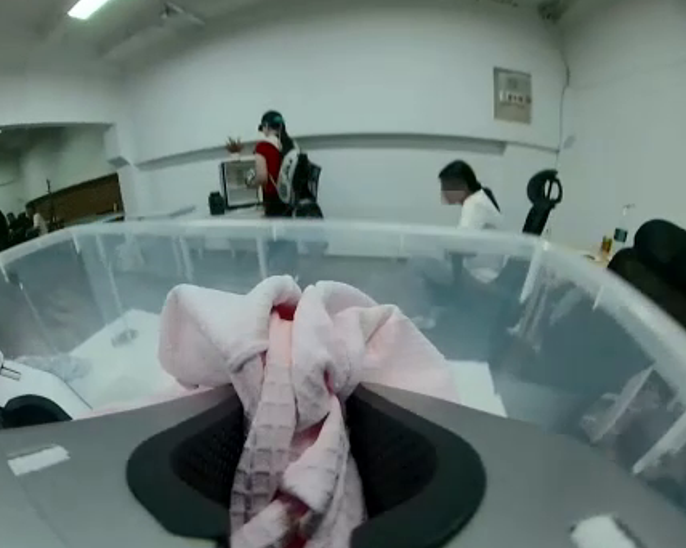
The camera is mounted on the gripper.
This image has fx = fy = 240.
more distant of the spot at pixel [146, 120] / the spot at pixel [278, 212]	spot at pixel [146, 120]
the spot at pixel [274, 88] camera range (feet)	7.0
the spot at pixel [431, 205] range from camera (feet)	8.4
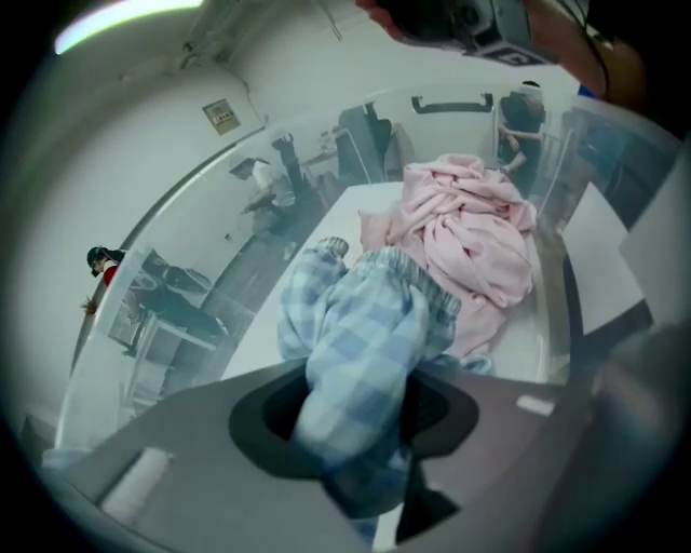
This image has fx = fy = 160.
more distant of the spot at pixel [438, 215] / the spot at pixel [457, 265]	spot at pixel [438, 215]
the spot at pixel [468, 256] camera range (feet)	0.7
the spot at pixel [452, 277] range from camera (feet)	0.8
